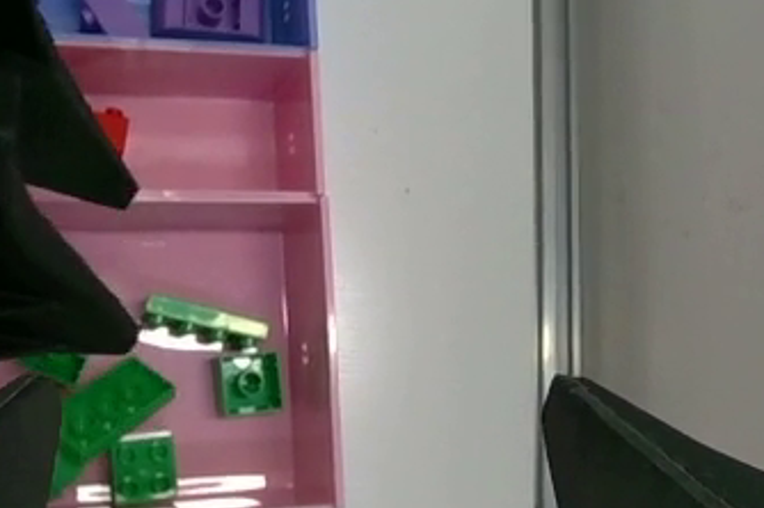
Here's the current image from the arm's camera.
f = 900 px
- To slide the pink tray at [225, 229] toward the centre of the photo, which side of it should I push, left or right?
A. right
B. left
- B.
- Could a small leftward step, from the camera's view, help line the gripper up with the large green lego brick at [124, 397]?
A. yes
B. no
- A.
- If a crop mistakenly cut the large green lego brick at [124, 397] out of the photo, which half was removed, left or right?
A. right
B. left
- B.
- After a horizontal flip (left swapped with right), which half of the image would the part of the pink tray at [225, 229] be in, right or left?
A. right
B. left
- A.
